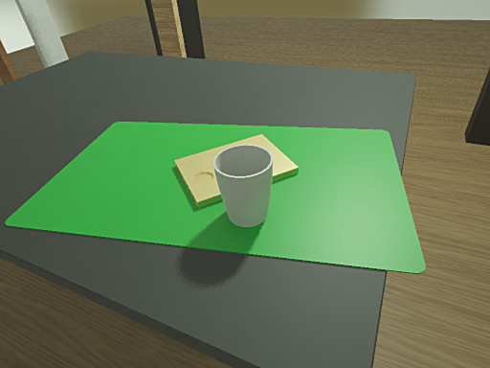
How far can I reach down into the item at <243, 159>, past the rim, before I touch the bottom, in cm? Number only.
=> 8.9
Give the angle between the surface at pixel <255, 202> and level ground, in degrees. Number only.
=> 84
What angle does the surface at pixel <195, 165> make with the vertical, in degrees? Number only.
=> 90
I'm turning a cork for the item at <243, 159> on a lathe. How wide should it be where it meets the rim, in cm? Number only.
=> 7.5
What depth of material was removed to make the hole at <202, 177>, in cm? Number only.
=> 0.4
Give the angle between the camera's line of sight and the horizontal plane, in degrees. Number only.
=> 37
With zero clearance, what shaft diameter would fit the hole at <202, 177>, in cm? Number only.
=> 3.8
